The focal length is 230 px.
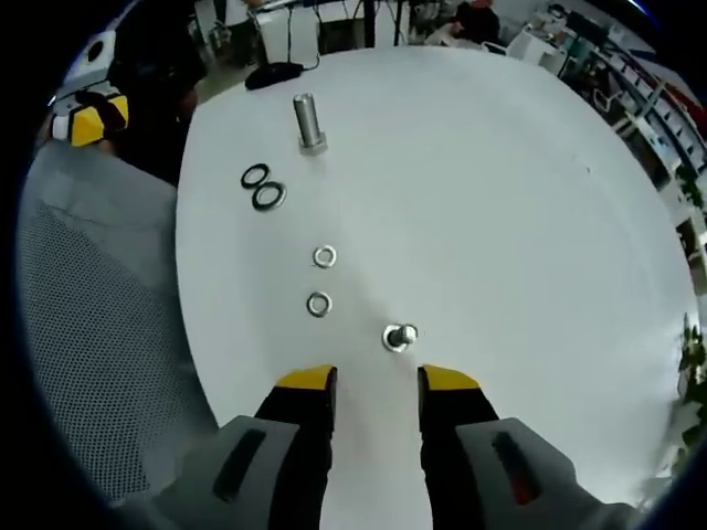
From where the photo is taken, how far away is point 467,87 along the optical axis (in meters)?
0.303

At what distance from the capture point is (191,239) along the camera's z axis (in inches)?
7.73

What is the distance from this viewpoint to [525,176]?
0.738 feet

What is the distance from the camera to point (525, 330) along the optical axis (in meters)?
0.163

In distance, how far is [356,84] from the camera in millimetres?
291

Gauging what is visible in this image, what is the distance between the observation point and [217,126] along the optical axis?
0.269 m

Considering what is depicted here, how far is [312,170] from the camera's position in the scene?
220 millimetres

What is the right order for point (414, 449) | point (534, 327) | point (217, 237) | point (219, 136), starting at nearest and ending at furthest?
point (414, 449) < point (534, 327) < point (217, 237) < point (219, 136)

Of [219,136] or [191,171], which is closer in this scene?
[191,171]

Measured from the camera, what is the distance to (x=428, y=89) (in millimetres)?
288

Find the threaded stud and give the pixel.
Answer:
(400,337)

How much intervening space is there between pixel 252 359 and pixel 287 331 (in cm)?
3.9

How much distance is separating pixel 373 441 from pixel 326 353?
0.078 metres

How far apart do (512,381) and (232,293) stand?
249mm

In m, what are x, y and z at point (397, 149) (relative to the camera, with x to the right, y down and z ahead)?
(0.033, -0.124, 0.230)

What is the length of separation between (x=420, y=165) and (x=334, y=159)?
9.0cm

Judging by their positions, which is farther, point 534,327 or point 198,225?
point 198,225

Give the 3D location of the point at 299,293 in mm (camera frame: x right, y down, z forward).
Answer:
(-52, 23, 177)
